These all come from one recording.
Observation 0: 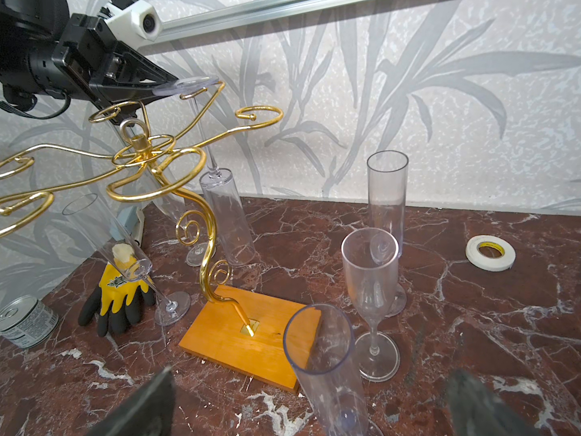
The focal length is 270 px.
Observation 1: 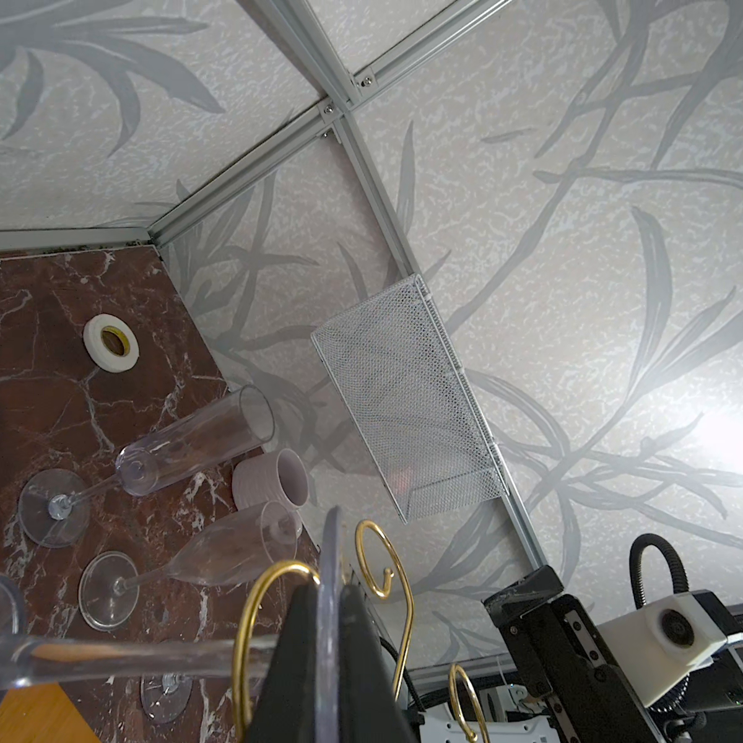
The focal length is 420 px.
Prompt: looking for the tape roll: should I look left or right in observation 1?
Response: left

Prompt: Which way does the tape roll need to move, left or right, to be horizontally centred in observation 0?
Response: left

